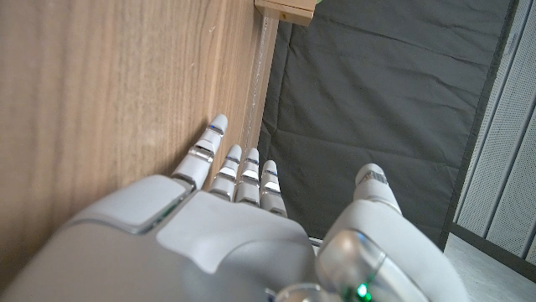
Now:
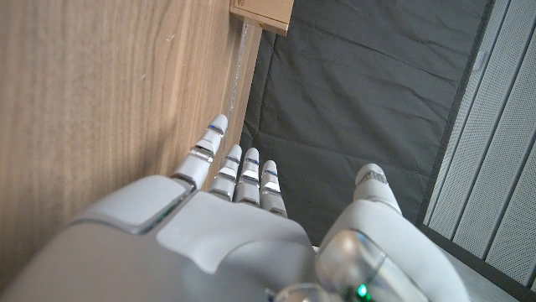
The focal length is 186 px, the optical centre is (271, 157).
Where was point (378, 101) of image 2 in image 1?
[400, 91]
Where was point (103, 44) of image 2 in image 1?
[166, 30]
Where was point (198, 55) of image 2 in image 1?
[230, 48]
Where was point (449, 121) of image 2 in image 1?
[479, 108]
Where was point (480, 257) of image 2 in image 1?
[519, 255]
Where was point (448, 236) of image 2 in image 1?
[480, 234]
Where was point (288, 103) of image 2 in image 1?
[305, 99]
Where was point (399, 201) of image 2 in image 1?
[426, 196]
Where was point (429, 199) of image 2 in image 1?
[459, 193]
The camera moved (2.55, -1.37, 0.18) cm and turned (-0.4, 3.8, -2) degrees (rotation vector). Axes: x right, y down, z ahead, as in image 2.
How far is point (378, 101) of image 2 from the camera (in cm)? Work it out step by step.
In image 1: (400, 91)
Lens distortion: small
Without the rotation = (400, 91) rotated by (0.4, -3.8, 2) degrees = (385, 97)
Shift in x = 385 - 378 = 7 px, too small to triangulate
Depth ≈ 73.1 cm
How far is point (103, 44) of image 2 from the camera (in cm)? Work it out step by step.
In image 1: (166, 30)
Lens distortion: small, but non-square pixels can throw off triangulation
Depth ≈ 9.9 cm
